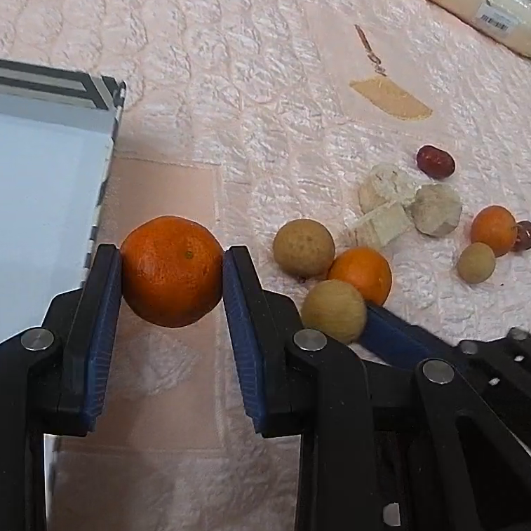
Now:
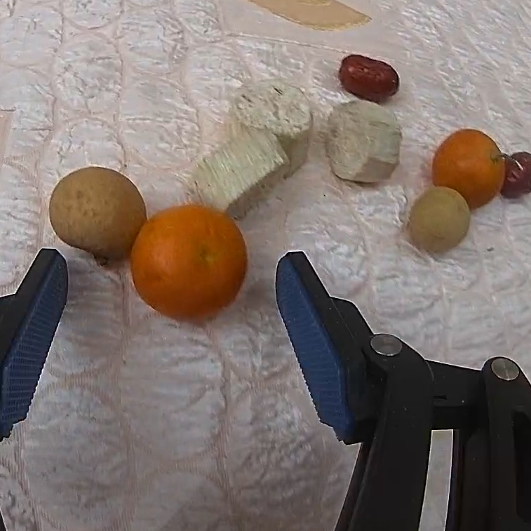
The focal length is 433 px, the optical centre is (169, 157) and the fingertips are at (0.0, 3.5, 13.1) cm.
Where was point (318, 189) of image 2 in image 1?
[407, 238]
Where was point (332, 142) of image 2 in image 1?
[418, 208]
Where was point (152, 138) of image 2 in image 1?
[316, 197]
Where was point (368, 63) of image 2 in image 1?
[438, 153]
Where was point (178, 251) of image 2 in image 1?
[369, 275]
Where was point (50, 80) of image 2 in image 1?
[241, 143]
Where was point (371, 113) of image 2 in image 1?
[449, 194]
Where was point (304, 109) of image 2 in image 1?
[410, 188]
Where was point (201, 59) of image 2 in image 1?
[334, 138]
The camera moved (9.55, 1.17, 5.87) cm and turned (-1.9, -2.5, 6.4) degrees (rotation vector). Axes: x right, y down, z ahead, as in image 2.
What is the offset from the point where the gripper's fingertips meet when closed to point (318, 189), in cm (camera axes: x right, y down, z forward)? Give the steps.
In image 1: (407, 238)
Lens distortion: too large to triangulate
Depth ≈ 15.3 cm
Right of the camera ≈ 5.5 cm
Down from the camera ≈ 1.1 cm
From the fingertips = (right, down, depth) - fingertips = (5.5, 1.1, 15.3) - (0.0, 3.5, 13.1) = (5.5, -2.4, 2.2) cm
Between the fingers? no
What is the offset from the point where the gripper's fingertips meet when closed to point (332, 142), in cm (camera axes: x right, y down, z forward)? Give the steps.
In image 1: (418, 208)
Lens distortion: too large to triangulate
Depth ≈ 15.7 cm
Right of the camera ≈ 6.2 cm
Down from the camera ≈ -0.6 cm
From the fingertips = (right, down, depth) - fingertips = (6.2, -0.6, 15.7) - (0.0, 3.5, 13.1) = (6.2, -4.1, 2.6) cm
Between the fingers? no
